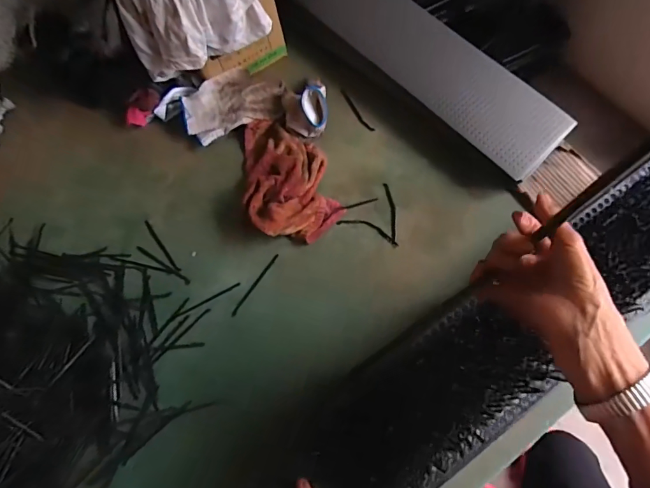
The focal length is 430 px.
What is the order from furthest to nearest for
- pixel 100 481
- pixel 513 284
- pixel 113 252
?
pixel 113 252 > pixel 100 481 > pixel 513 284

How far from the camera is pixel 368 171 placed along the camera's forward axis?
2.310ft

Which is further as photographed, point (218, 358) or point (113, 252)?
point (113, 252)

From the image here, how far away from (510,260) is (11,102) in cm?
86.9

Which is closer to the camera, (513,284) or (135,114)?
(513,284)

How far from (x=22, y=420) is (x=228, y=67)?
0.590 metres

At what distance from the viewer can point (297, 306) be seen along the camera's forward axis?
658mm

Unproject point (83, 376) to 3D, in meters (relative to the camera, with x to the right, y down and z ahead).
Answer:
(-0.330, 0.181, 0.634)

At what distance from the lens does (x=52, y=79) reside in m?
0.777

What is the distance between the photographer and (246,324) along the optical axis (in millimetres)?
647

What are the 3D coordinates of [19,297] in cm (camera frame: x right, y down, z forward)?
(-43.3, 7.5, 66.0)

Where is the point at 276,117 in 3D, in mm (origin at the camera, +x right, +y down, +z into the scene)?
(-80, -215, 725)

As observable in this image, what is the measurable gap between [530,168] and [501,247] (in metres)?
0.307

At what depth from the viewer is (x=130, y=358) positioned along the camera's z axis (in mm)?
638

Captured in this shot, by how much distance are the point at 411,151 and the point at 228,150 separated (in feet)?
1.012

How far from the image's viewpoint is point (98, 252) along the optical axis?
702mm

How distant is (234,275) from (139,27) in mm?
379

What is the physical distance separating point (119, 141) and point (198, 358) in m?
0.403

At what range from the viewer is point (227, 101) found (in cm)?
74.5

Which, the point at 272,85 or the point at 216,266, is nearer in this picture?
the point at 216,266

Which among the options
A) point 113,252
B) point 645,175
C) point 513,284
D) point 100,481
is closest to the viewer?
point 513,284

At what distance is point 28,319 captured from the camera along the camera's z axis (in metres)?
0.650

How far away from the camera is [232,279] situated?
0.661 meters
